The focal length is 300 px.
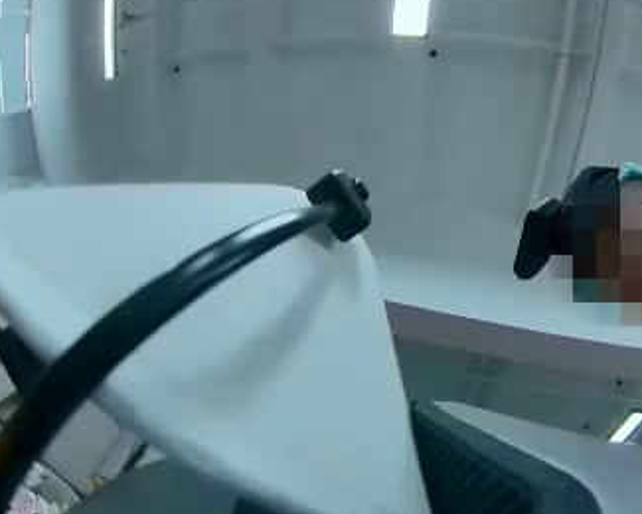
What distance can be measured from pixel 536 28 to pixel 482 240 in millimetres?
1681

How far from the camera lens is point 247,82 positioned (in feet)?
9.53

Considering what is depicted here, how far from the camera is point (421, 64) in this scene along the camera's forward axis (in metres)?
2.05

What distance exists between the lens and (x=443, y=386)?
2953 millimetres

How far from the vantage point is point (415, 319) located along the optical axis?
136.7cm

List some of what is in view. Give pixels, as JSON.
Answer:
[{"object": "white shade", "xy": [251, 342]}]

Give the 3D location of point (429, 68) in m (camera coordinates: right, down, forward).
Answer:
(0.777, -1.526, 2.027)

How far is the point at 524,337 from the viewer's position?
114.3 cm

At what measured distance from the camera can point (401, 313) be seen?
4.546 ft

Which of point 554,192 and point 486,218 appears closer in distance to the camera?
point 554,192

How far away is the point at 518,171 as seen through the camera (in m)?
1.98

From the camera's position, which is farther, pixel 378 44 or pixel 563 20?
pixel 378 44

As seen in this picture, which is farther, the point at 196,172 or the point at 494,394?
the point at 196,172

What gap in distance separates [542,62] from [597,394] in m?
3.27

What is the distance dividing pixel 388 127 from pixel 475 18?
1.13 metres

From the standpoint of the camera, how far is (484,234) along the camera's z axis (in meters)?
2.09

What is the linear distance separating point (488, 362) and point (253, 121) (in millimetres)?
3471

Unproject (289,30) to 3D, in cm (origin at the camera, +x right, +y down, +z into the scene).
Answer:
(-41.3, -207.3, 247.0)
